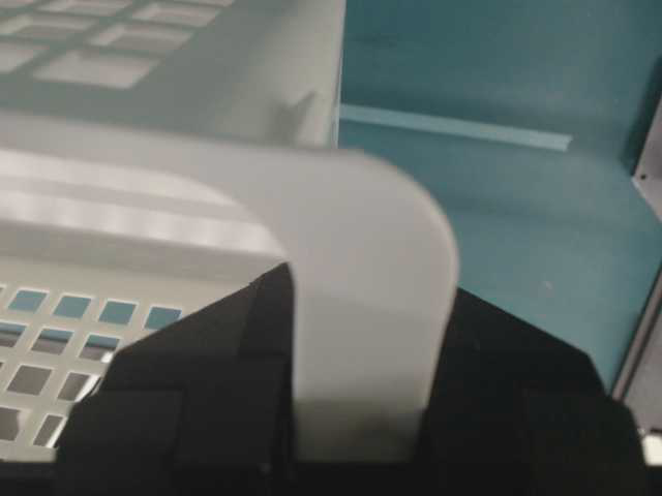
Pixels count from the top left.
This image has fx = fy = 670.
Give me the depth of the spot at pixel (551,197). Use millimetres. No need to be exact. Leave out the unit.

576

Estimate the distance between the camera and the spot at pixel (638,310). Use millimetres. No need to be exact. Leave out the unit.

615

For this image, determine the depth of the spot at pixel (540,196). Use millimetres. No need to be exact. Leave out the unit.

577

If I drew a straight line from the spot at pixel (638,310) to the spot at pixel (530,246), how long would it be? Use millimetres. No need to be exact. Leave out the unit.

122

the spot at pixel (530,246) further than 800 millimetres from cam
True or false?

false

